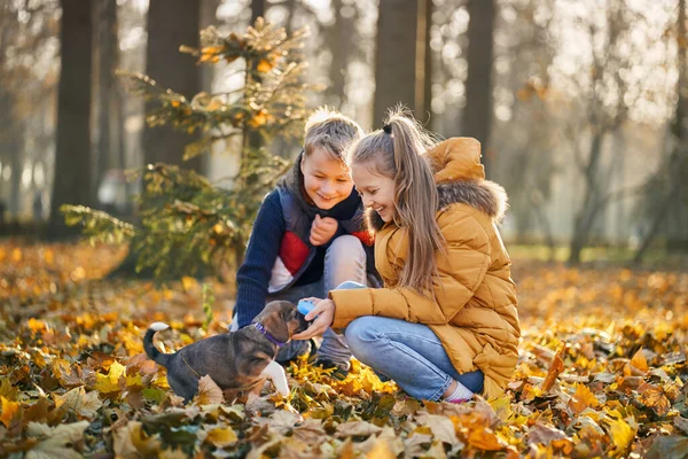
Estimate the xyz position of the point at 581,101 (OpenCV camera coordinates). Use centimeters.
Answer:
(945, -508, 2764)

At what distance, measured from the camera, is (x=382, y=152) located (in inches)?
132

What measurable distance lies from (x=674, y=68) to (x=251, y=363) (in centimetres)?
1746

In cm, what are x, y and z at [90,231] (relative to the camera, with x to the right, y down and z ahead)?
(-204, 1, 559)

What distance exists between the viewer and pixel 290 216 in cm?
414

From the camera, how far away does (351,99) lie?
24.7m

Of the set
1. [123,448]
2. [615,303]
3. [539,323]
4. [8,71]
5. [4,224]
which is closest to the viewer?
[123,448]

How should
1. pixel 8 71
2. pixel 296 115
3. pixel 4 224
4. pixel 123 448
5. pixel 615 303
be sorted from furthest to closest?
pixel 8 71
pixel 4 224
pixel 615 303
pixel 296 115
pixel 123 448

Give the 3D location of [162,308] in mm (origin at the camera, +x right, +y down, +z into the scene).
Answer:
(-2019, 873, 7734)

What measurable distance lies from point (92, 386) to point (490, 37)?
43.9ft

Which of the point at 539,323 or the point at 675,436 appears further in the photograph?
the point at 539,323

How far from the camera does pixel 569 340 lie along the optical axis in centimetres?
511

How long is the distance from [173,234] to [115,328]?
89cm

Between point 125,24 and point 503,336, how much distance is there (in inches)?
876

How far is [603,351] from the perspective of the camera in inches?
190

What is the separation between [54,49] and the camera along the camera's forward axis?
23.4 meters

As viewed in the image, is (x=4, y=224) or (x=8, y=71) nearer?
(x=4, y=224)

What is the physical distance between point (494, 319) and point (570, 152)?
134 feet

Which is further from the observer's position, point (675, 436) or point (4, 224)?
point (4, 224)

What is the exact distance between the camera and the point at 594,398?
131 inches

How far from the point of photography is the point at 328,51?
20875mm

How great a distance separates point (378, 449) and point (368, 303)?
97 cm

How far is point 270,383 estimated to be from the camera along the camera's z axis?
3.63 metres
